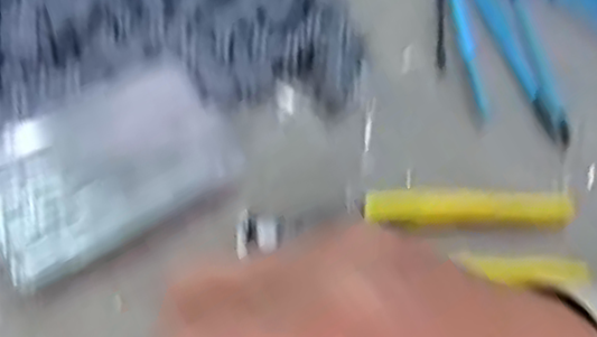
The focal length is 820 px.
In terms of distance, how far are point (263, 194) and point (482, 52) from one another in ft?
0.549

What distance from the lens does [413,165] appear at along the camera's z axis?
43.4 cm

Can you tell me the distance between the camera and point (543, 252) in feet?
1.262

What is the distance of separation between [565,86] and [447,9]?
0.088 meters

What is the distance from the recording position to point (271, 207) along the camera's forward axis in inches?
15.74

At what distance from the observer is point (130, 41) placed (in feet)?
1.492

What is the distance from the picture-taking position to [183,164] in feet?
1.359

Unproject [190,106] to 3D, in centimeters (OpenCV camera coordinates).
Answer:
(-5.7, -3.2, 43.4)

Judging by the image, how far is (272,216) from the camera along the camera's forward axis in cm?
39.6

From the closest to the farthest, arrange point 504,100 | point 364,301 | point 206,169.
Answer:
1. point 364,301
2. point 206,169
3. point 504,100

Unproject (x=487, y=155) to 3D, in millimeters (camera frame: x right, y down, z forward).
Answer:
(104, -7, 443)

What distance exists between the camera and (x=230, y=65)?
44.9 centimetres

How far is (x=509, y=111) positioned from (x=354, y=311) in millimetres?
298

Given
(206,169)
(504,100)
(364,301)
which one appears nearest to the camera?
(364,301)

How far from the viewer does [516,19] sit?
0.491 meters

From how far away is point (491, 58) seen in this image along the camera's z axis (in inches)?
18.81

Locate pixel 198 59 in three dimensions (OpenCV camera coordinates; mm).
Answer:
(-55, -60, 451)

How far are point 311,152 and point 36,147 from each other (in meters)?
0.140

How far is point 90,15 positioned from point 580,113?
0.909 ft

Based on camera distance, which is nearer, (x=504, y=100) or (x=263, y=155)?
(x=263, y=155)

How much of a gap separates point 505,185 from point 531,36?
0.109m

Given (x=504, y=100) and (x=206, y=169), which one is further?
(x=504, y=100)

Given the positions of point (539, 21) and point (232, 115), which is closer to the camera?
point (232, 115)
